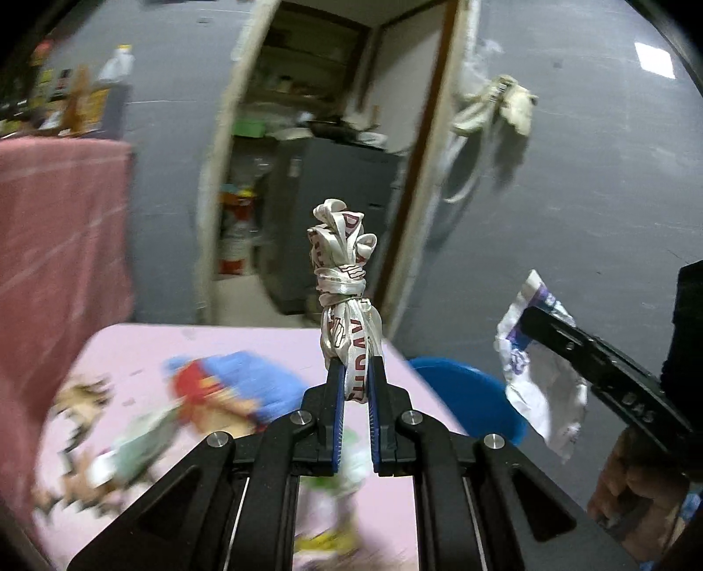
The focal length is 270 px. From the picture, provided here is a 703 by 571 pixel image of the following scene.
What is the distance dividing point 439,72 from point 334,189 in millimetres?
692

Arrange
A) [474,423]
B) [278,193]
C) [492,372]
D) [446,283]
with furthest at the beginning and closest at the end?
[278,193] → [446,283] → [492,372] → [474,423]

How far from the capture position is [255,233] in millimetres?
1576

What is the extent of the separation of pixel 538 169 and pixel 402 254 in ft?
1.940

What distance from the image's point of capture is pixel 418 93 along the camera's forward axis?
1.081m

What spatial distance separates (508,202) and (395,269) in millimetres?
496

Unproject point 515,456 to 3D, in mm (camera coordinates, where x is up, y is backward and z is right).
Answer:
(-41, -51, 42)

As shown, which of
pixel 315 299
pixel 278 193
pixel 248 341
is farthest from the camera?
pixel 278 193

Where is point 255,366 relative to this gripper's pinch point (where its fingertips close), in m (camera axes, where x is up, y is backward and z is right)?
(-0.028, -0.096, -0.088)

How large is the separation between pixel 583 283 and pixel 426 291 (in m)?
0.636

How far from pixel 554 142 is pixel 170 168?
1.076 meters

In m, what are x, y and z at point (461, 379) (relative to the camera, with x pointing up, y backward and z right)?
(-0.178, -0.524, 0.231)

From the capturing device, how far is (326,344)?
11.3 cm

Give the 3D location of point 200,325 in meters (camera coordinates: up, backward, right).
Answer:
(-0.090, -0.734, -0.472)

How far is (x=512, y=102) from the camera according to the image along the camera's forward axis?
1.829 ft

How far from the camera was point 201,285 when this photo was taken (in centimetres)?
68.5

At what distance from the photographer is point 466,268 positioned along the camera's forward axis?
0.904 metres

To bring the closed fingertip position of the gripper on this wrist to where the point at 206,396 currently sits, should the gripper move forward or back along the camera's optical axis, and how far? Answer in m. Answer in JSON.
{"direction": "forward", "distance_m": 0.058}

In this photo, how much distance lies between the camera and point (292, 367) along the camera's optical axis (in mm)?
314

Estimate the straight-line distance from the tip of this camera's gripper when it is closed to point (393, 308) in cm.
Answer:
97.3

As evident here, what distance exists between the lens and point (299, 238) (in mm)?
1142

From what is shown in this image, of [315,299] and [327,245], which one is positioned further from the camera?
[315,299]

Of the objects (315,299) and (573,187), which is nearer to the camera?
(573,187)

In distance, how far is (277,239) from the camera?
4.135 feet

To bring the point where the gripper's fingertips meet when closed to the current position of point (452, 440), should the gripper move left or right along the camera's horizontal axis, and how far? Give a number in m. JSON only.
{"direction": "right", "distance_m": 0.028}

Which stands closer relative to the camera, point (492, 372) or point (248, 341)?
point (248, 341)

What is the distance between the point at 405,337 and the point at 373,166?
0.804 m
